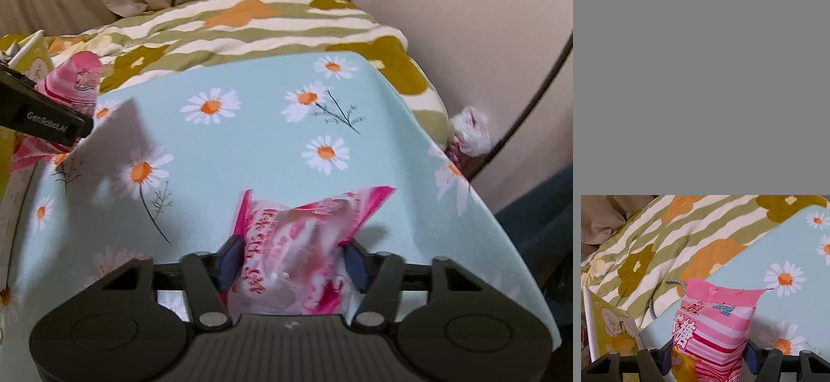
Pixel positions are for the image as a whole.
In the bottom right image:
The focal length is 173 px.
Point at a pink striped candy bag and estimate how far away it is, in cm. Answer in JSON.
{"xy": [713, 334], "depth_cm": 11.2}
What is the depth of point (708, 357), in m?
0.114
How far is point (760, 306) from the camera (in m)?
0.220
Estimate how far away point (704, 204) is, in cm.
69.9
